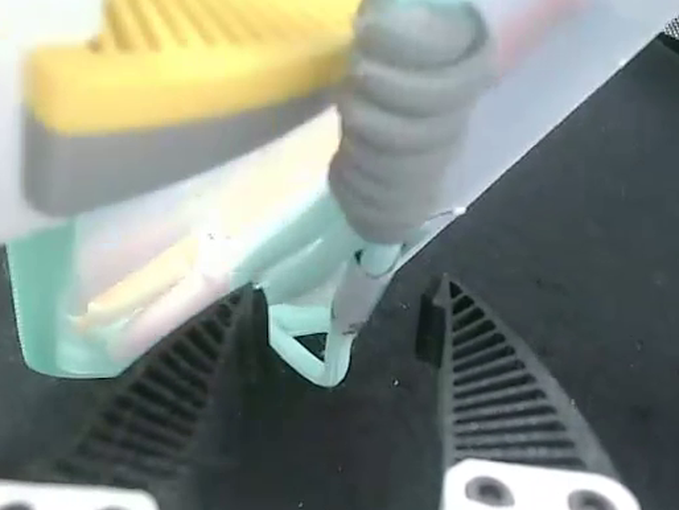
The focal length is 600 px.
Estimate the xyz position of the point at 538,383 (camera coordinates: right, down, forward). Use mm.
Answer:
(32, 21, 100)

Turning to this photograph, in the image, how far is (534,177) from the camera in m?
0.32

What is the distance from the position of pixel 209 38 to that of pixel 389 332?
0.21 m

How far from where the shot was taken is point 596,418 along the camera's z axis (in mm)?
253

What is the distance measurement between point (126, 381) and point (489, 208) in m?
0.24

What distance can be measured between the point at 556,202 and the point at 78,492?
28.6 centimetres

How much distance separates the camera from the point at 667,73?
39.7 centimetres

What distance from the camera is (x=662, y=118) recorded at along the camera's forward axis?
37.1cm

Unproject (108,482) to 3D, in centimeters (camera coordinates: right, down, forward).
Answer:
(-3.1, 3.0, 8.1)

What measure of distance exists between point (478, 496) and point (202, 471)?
0.04 meters

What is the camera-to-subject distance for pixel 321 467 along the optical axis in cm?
22.6

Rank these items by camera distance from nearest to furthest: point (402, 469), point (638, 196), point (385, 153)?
point (385, 153)
point (402, 469)
point (638, 196)

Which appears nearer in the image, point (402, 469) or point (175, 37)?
point (175, 37)

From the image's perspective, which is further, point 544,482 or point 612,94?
point 612,94

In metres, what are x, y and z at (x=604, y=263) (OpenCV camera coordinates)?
(0.129, 0.004, 0.299)

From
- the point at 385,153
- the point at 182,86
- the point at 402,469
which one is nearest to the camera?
the point at 182,86

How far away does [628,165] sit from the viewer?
1.122ft

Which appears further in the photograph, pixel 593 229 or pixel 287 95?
pixel 593 229

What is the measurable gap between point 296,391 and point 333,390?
0.048 feet

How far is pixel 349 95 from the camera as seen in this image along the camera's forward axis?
7.9 cm

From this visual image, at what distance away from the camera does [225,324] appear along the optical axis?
0.12m

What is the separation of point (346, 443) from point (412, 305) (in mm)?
66

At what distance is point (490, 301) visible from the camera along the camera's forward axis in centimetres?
27.3
